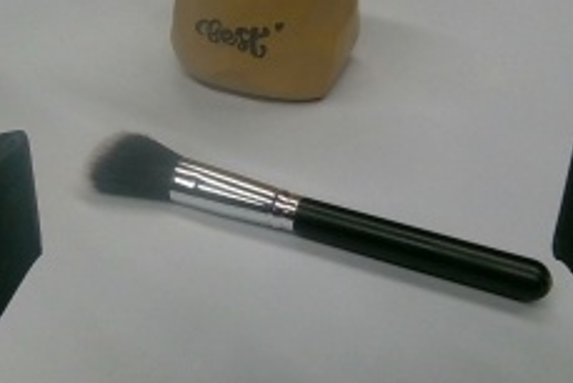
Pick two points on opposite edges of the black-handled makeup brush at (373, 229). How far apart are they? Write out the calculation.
Actual size ~ 14.6 cm
Edge pixels: (97, 157), (550, 276)
Size in the image = sqrt((550 - 97)**2 + (276 - 157)**2) = 468 px
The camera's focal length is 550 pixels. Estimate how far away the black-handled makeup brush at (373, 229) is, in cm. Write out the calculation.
Depth = focal length * actual size / size in the image = 550 * 14.6 / 468 = 17.2 cm
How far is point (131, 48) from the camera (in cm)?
28.1
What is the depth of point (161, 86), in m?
0.252
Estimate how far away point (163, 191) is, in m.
0.188
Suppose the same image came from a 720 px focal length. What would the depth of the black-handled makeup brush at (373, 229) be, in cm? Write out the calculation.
Depth = focal length * actual size / size in the image = 720 * 14.6 / 468 = 22.5 cm
